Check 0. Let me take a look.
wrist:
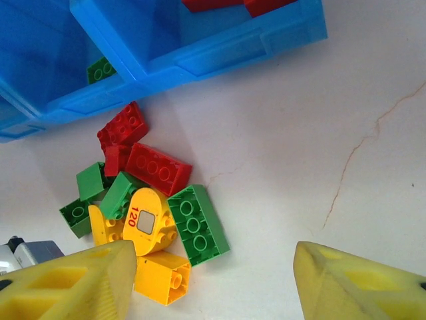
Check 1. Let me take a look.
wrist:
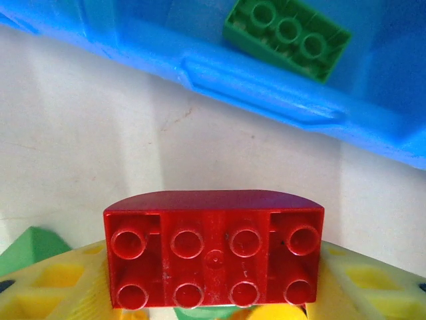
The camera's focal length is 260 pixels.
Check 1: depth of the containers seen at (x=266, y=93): 11.4 centimeters
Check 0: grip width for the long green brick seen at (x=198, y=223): 3.8 centimeters
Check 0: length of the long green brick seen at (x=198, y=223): 6.3 centimeters
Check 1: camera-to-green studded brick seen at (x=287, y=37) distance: 14.3 centimeters
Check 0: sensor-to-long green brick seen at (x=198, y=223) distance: 22.4 centimeters
